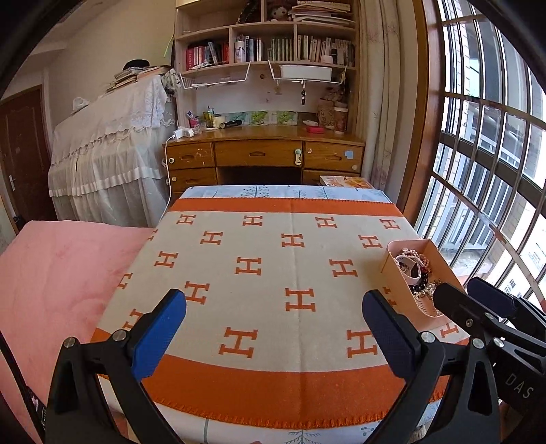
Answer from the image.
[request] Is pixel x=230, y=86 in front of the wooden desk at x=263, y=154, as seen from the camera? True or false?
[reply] false
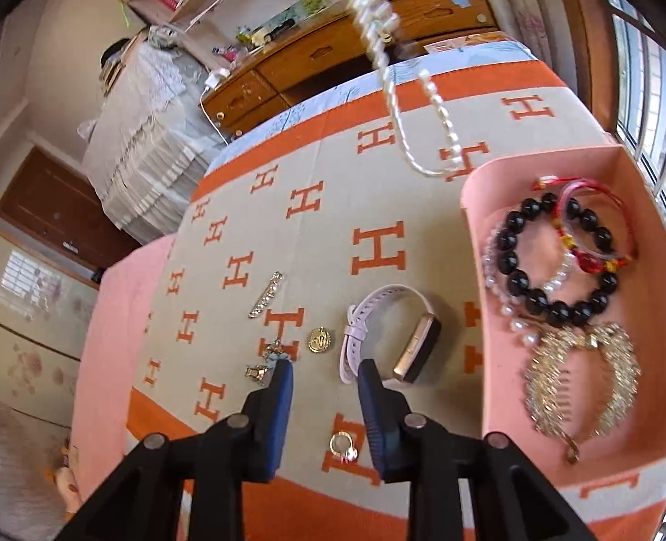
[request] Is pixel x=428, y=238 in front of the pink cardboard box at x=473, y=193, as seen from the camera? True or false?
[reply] false
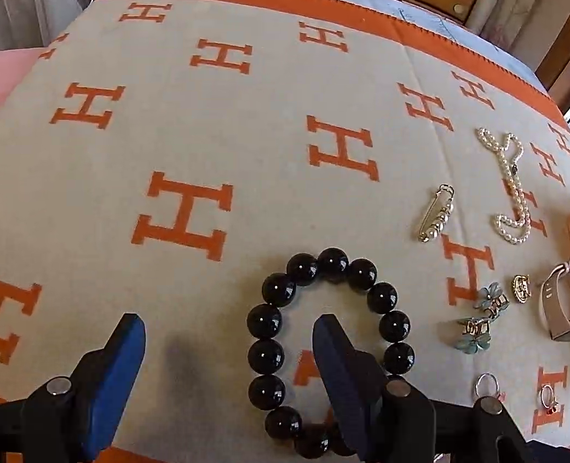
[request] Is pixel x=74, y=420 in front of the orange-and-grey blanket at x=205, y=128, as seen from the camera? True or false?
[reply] true
